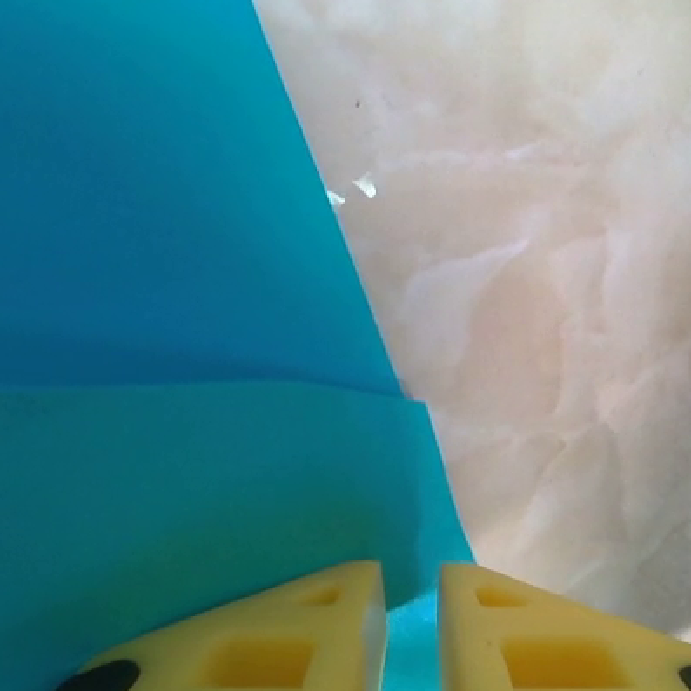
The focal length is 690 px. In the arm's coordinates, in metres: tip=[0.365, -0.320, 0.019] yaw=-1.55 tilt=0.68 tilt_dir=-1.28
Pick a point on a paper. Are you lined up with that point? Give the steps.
Paper: pixel (86, 268)
Going straight down, the gripper lands at: (401, 587)
Gap right in the image ≈ -0.035 m
Gap up in the image ≈ 0.048 m
Image right, in the arm's axes = (cos(yaw), sin(yaw)) = (cos(-1.55), sin(-1.55)) = (0.021, -1.000)
Image up, in the arm's axes = (-sin(yaw), cos(yaw)) = (1.000, 0.021)
Move = gap right × image right + gap up × image up = -0.035 × (0.021, -1.000) + 0.048 × (1.000, 0.021) = (0.047, 0.036) m
Goal = tip + move = (0.365, -0.320) + (0.047, 0.036) = (0.412, -0.284) m
Distance to move = √(0.047² + 0.036²) = 0.059 m
Lined up (within 0.02 m)? 0.059 ≥ 0.02, so no
